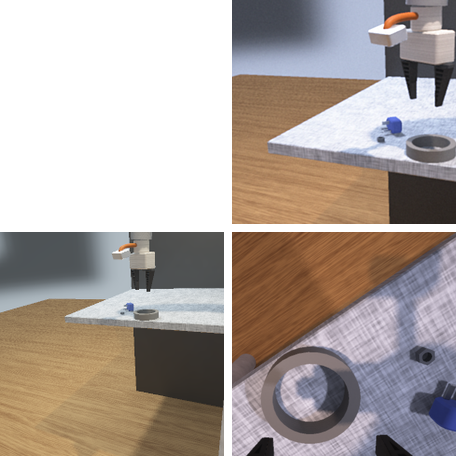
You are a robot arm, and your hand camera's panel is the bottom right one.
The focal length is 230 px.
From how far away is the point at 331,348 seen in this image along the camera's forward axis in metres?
0.24

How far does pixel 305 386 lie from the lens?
0.796ft

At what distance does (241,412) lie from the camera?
23.6cm

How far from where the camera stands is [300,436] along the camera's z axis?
0.23 m

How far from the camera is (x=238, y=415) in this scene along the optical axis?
0.24 metres

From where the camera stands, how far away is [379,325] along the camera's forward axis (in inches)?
9.57

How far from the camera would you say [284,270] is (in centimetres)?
100.0

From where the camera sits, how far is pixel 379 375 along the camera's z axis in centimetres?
25.5
